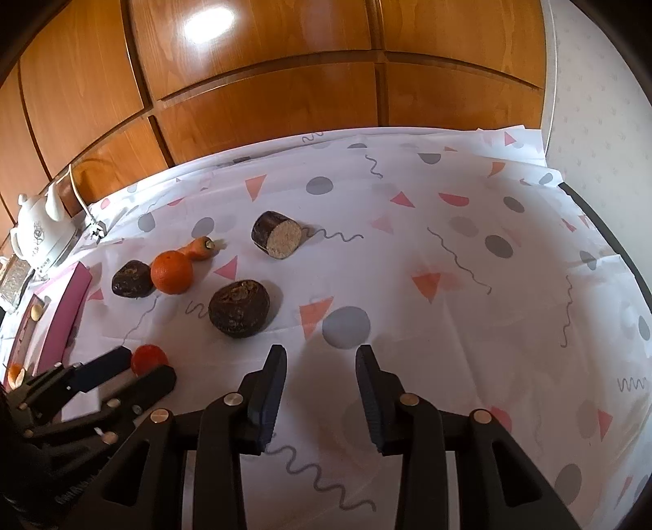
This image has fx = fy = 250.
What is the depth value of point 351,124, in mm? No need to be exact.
350 mm
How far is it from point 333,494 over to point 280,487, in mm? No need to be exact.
27 mm
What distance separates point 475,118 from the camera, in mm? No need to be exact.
321 mm
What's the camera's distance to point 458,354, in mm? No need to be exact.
133 mm
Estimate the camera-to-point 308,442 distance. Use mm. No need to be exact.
114 mm
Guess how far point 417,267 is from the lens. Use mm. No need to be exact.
183 mm
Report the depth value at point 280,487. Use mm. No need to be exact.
97 mm
